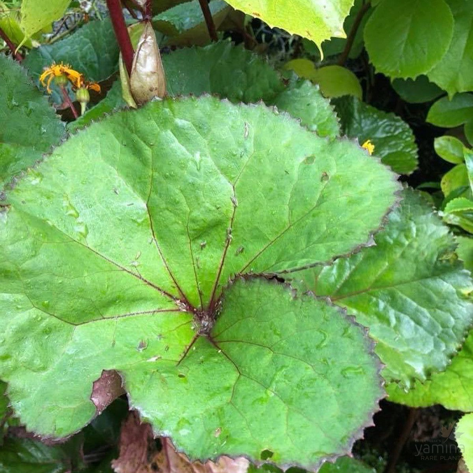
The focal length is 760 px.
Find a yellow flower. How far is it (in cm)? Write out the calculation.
Pixel: (68, 75)
Edges: (43, 71), (100, 86)
Size in the image = sqrt((100 - 43)**2 + (86 - 71)**2) = 59 px
True size ~ 4.8 cm
Depth = focal length * true size / size in the image = 760 * 4.8 / 59 = 61.8 cm
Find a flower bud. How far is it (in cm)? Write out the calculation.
Pixel: (147, 68)
Edges: (144, 102), (147, 21)
Size in the image = sqrt((147 - 144)**2 + (102 - 21)**2) = 81 px
True size ~ 5.5 cm
Depth = focal length * true size / size in the image = 760 * 5.5 / 81 = 51.6 cm
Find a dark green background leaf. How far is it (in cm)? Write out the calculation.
Pixel: (379, 133)
Edges: (335, 99), (416, 163)
Size in the image = sqrt((416 - 335)**2 + (163 - 99)**2) = 103 px
True size ~ 9.7 cm
Depth = focal length * true size / size in the image = 760 * 9.7 / 103 = 71.6 cm
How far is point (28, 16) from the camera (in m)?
0.503
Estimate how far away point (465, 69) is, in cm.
68.5
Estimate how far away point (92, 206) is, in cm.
48.2
